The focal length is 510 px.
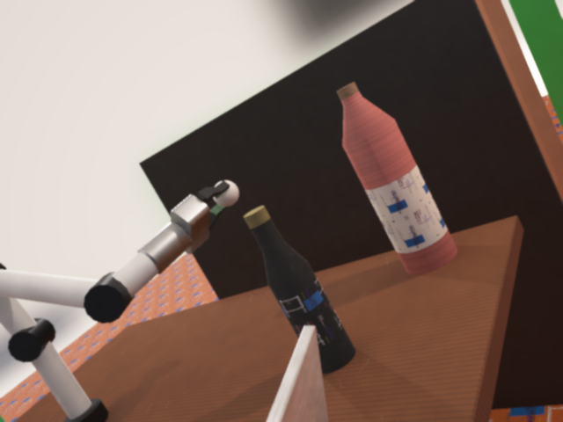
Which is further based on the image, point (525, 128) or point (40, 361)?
point (525, 128)

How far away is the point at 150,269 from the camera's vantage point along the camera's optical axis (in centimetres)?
72.6

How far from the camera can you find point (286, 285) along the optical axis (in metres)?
0.641

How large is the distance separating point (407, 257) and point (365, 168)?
15.7 centimetres

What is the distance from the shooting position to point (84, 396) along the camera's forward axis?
89.4 cm

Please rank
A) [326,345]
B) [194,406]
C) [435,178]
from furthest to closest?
[435,178] → [194,406] → [326,345]

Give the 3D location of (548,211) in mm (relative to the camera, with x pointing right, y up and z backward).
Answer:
(600, -1, -1150)

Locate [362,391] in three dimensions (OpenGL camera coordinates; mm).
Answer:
(94, -209, -592)

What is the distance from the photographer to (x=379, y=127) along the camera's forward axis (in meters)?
0.752

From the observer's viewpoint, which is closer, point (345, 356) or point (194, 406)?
point (345, 356)

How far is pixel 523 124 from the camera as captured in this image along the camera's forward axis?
43.31 inches

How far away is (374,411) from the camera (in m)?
0.549

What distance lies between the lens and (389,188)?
768 mm

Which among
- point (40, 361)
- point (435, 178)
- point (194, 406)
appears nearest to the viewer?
point (194, 406)

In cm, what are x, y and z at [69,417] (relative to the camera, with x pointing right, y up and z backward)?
(-36.4, -35.5, -88.1)

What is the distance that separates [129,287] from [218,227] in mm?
932

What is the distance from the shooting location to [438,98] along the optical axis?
3.803ft

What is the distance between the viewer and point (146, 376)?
0.997 meters

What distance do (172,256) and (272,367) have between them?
22.2cm

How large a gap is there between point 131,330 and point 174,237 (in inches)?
29.30

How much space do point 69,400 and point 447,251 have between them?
67.5 centimetres

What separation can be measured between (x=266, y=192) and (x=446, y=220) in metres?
0.508

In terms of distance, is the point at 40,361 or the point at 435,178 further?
the point at 435,178
